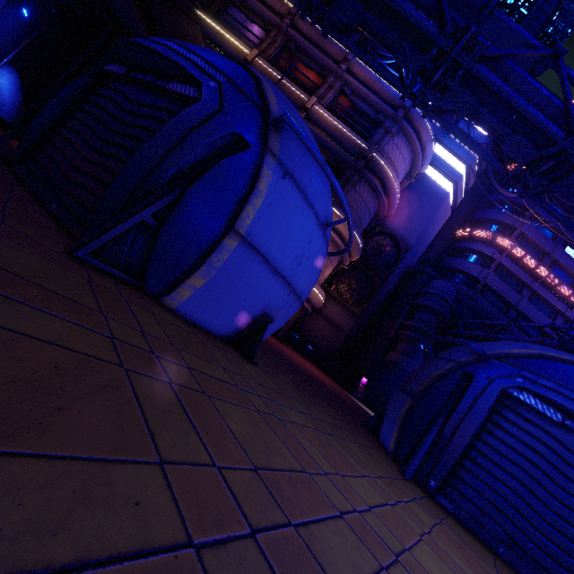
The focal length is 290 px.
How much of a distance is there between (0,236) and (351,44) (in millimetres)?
12932

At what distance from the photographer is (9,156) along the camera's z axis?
25.7ft

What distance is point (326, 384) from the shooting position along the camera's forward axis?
49.3 feet

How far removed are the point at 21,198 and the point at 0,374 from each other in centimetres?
470

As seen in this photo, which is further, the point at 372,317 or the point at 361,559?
the point at 372,317

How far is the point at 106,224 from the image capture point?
3.92 metres

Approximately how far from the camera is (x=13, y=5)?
17.8 m

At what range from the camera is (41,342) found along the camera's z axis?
5.70 ft

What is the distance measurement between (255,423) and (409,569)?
70.6 inches

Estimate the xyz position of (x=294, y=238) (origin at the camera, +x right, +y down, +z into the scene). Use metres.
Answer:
(0.15, -0.94, 5.51)

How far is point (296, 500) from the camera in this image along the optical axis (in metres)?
2.18

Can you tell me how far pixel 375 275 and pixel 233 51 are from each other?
66.4 ft

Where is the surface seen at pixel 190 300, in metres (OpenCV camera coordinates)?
(-1.65, 0.24, 4.93)

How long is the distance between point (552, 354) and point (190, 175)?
9.44m

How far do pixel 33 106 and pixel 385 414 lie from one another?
2490 cm

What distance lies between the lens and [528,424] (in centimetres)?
650

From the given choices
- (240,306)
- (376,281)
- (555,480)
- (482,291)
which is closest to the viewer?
(240,306)

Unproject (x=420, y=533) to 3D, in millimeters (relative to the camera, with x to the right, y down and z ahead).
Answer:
(1671, 3089, 3602)

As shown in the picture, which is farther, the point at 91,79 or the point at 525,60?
the point at 525,60

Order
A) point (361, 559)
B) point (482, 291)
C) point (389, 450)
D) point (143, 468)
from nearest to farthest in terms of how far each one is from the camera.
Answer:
point (143, 468) → point (361, 559) → point (389, 450) → point (482, 291)

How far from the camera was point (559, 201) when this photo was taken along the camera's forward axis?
3341cm

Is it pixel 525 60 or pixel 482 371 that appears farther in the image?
pixel 525 60

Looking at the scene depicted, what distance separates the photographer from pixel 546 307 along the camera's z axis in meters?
32.8
